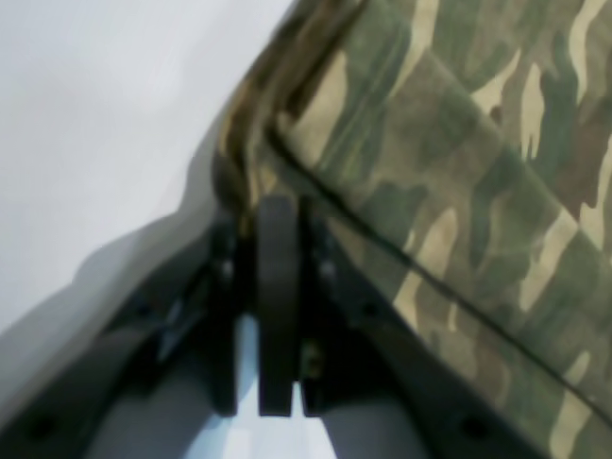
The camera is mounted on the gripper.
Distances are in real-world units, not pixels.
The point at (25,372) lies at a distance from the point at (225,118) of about 7.2 centimeters.
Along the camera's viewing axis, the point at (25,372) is 9.8 centimeters out.
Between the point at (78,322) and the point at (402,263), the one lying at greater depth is the point at (402,263).
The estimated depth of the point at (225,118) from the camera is 12.5 centimeters.
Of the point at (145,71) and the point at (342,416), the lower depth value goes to the point at (342,416).
